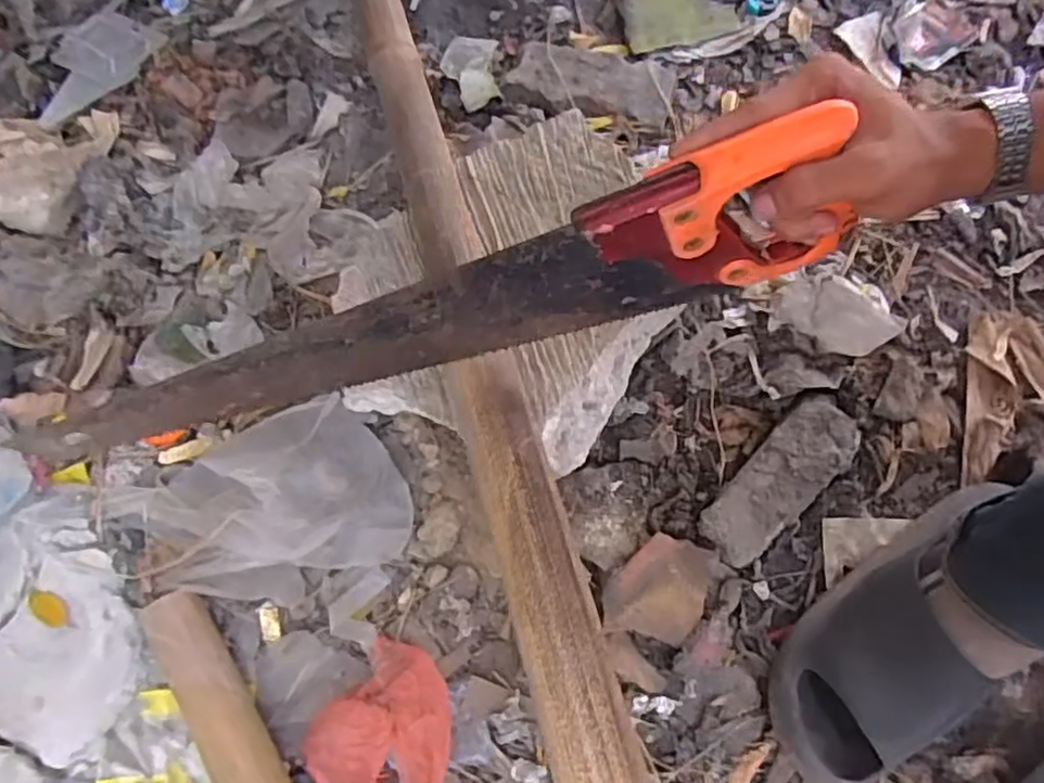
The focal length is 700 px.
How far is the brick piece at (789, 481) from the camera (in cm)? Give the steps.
Edges: (846, 414), (713, 547)
Real size ~ 15.5 cm
Apparent size = sqrt((846 - 713)**2 + (547 - 414)**2) = 188 px
Distance = focal length * real size / apparent size = 700 * 15.5 / 188 = 57.7 cm
